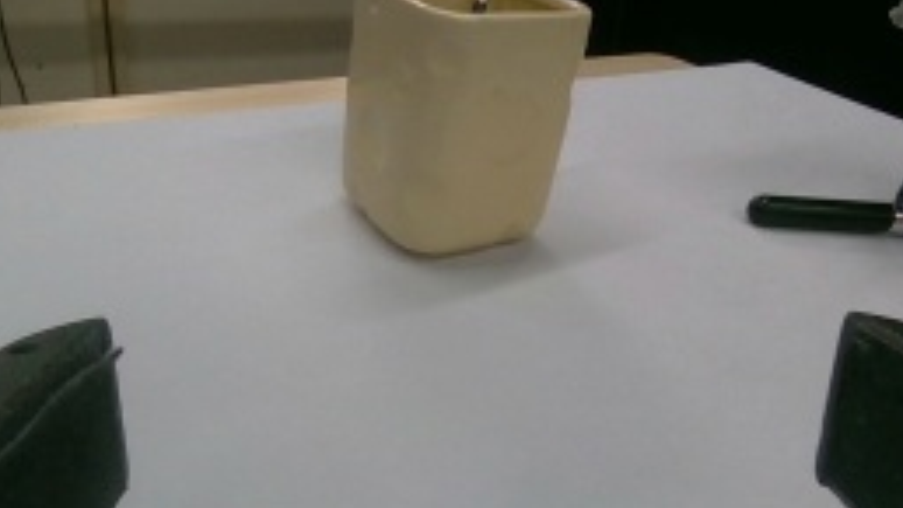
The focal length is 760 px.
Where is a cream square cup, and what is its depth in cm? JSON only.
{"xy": [460, 75], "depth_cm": 29.0}
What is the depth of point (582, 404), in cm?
27.0
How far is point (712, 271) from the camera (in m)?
0.363
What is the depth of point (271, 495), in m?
0.221
